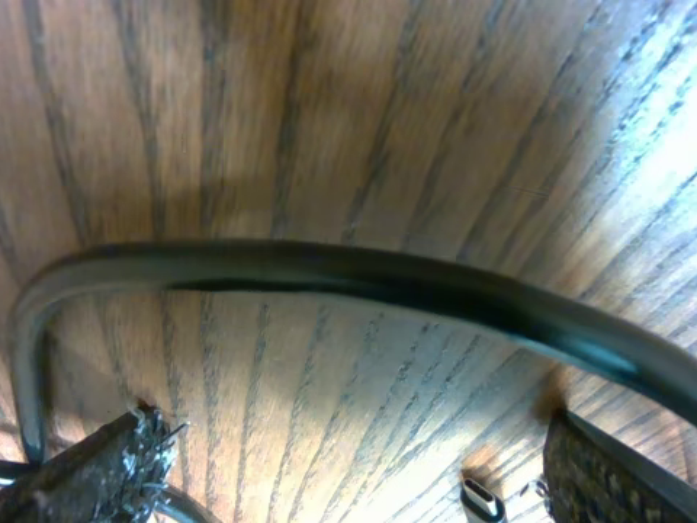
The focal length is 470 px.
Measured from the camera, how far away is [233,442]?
4.03 inches

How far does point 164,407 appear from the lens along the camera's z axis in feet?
0.31

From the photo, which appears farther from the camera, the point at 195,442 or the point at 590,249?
the point at 195,442

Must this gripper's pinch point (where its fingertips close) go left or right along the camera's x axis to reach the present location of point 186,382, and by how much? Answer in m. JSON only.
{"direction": "left", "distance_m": 0.032}

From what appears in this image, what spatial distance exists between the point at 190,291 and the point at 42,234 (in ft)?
0.07

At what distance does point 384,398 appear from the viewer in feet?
0.29

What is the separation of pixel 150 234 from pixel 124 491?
1.83 inches

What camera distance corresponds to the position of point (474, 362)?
8.1 centimetres

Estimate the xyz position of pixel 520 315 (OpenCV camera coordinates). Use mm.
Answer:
(23, 7, 63)

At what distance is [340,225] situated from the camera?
0.06 m

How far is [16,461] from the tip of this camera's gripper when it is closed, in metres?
0.08

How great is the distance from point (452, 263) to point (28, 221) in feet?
0.19

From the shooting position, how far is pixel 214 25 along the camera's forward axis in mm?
46

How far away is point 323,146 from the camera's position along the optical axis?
54 millimetres

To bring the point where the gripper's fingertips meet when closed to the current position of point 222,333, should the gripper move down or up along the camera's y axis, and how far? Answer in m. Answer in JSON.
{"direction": "up", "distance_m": 0.023}

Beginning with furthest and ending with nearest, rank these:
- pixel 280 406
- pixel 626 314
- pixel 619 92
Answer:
pixel 280 406 > pixel 626 314 > pixel 619 92

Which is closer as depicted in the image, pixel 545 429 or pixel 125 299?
pixel 125 299

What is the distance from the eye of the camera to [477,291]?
0.06 meters

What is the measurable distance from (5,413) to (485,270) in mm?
99

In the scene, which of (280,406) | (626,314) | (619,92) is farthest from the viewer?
(280,406)

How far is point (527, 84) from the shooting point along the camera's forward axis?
0.161 feet

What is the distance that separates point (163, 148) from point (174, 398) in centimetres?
5.4

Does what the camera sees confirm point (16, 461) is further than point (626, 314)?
Yes

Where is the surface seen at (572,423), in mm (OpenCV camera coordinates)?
(41, 29, 85)

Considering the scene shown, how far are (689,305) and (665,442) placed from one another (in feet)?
0.15

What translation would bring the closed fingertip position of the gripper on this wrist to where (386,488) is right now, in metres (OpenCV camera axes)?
(0.008, 0.022, 0.022)

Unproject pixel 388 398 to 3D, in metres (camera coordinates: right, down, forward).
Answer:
(0.008, 0.026, 0.089)
